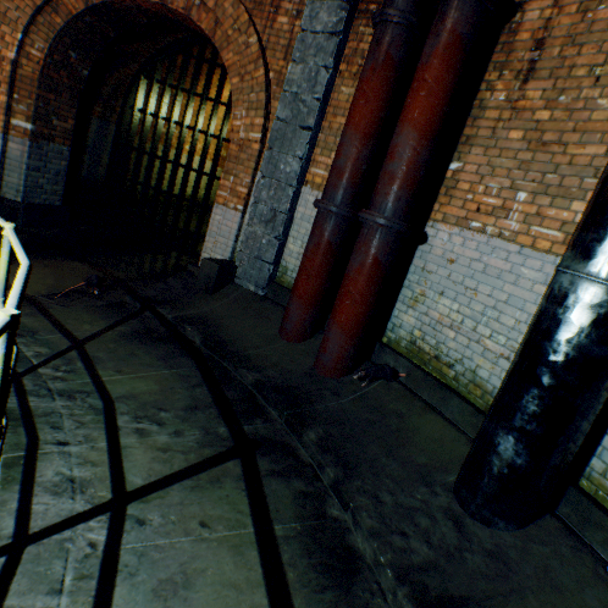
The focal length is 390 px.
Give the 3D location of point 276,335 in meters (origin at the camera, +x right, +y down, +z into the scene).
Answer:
(-0.33, 0.40, 5.11)

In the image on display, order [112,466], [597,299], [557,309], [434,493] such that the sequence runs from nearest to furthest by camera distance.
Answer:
[597,299] < [557,309] < [112,466] < [434,493]

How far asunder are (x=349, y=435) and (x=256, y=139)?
14.4 ft

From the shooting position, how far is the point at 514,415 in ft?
8.43

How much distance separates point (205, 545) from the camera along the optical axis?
7.38ft

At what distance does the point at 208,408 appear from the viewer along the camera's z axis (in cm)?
354

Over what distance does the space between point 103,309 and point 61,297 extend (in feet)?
1.95

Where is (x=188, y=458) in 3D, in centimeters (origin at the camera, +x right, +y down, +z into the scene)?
(-81, 111, 287)

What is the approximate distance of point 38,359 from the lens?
3.51 metres

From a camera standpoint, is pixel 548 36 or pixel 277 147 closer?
pixel 548 36

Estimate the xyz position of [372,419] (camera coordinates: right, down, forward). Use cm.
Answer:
(69, 113, 377)

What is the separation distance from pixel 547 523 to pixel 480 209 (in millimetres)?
2786

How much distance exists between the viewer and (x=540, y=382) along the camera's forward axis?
8.06ft

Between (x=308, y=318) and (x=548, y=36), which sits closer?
(x=548, y=36)

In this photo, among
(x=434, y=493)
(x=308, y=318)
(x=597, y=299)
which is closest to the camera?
(x=597, y=299)

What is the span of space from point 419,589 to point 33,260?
669 cm

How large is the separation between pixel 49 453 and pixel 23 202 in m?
6.17

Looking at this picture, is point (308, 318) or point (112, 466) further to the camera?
point (308, 318)

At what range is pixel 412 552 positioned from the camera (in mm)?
2432

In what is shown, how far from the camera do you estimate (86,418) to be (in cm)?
298

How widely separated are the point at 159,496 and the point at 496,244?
3462mm

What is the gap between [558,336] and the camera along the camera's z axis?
240 centimetres

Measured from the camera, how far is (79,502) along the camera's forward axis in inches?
90.7
